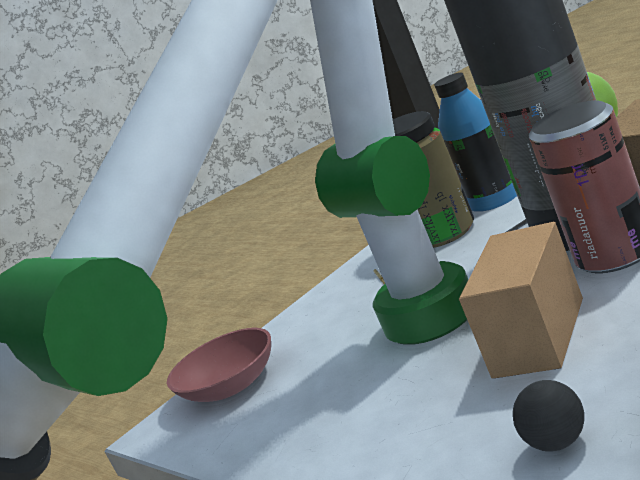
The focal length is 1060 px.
Quick one: depth of the ball @ (548, 415)?
(a) 12 inches
(b) 24 inches
=> b
Need the farther of the bottle @ (472, 145) and the can @ (590, 184) from the camera.
(a) the bottle
(b) the can
=> a
I want to know how far the box @ (522, 301) is from the camera.
(a) 14 inches
(b) 28 inches
(c) 7 inches
(d) 3 inches
=> b
How far from the camera would you say the point at (478, 342) is?
(a) 62 inches
(b) 29 inches
=> b
Given 97 inches, is the point at (582, 40) nearer the camera than that?
(a) No
(b) Yes
=> a
